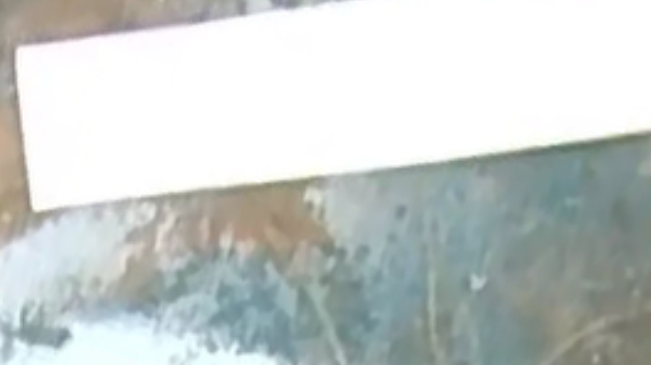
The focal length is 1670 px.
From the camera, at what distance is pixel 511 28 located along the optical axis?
563 mm

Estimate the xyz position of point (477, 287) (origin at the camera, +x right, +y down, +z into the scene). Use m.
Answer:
(0.049, 0.034, 0.540)

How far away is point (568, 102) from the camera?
553 mm

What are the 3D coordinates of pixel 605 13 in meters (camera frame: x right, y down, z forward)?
(0.093, -0.056, 0.562)

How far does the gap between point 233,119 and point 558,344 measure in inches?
5.12

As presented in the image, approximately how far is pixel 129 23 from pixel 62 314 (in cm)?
10.4

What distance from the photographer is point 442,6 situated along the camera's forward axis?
56.7 cm

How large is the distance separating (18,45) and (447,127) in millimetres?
147

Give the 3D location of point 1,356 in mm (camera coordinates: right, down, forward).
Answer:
(-105, 56, 537)

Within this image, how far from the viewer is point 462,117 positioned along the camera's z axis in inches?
21.82

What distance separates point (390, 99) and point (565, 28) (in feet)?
0.208

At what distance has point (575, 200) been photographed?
0.548 m

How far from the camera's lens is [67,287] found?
1.782ft

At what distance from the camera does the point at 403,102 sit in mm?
556

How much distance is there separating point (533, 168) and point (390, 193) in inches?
1.88

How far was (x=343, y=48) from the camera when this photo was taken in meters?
0.563

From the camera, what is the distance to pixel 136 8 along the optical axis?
0.572 m

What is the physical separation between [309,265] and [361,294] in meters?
0.020
